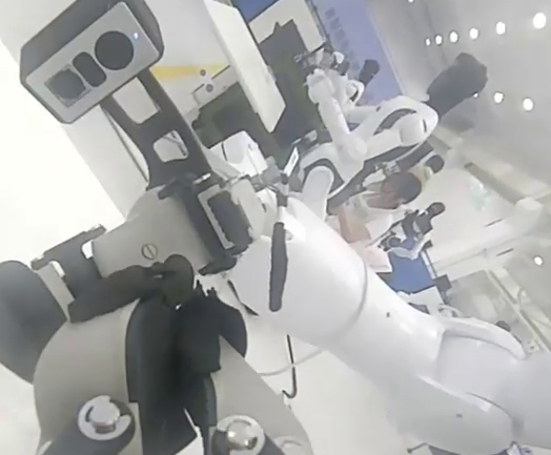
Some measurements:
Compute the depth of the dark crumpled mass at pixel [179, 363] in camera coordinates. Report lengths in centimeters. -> approx. 11.9 centimeters
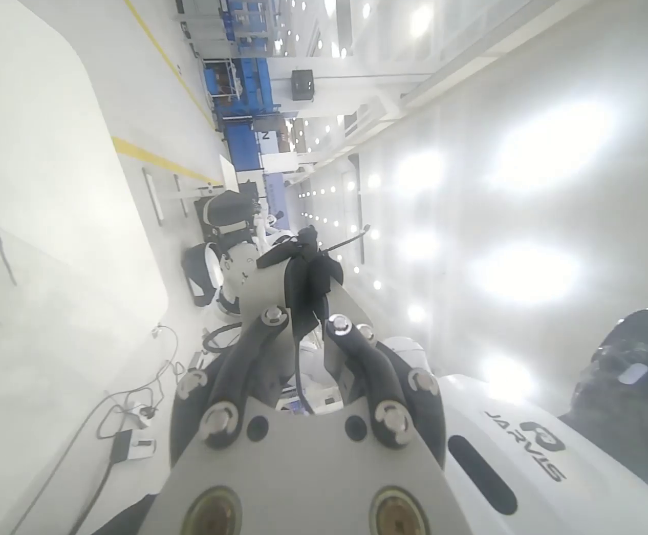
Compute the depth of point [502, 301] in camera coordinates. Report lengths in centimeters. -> approx. 354.6 centimeters
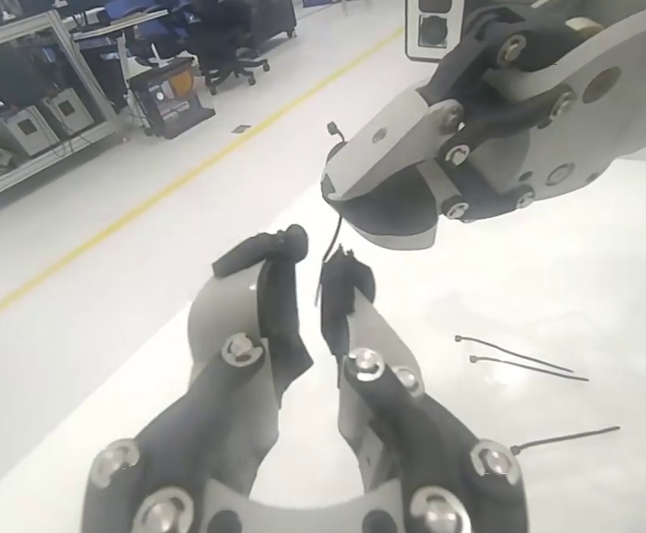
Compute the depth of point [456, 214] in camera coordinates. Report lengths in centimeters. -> approx. 15.1 centimeters
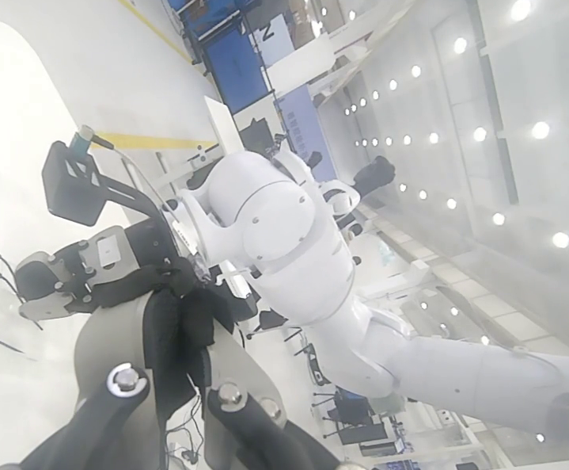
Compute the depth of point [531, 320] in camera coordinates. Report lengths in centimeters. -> approx. 568.5 centimeters
